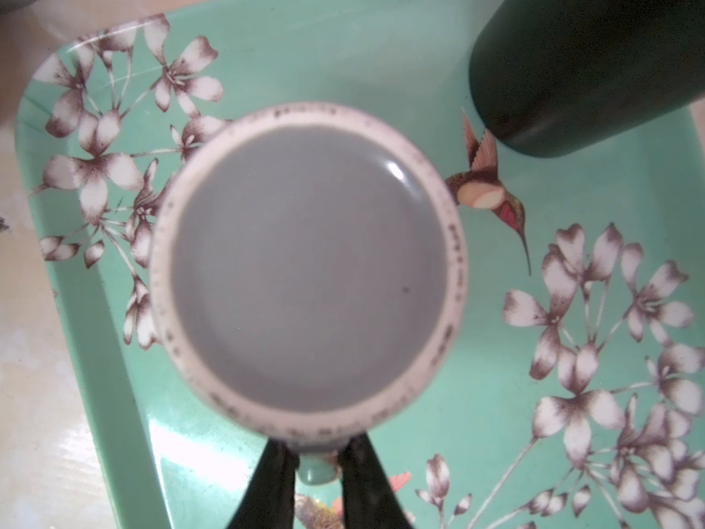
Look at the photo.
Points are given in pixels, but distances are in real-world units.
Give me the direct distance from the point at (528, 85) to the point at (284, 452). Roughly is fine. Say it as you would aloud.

sixteen centimetres

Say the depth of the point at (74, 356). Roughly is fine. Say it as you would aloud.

twelve centimetres

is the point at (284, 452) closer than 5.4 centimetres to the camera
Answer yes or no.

no

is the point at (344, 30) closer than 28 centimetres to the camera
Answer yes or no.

yes

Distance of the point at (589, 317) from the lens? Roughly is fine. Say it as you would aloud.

eighteen centimetres

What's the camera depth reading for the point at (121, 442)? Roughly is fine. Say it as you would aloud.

thirteen centimetres

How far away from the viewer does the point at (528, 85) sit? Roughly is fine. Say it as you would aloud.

fourteen centimetres

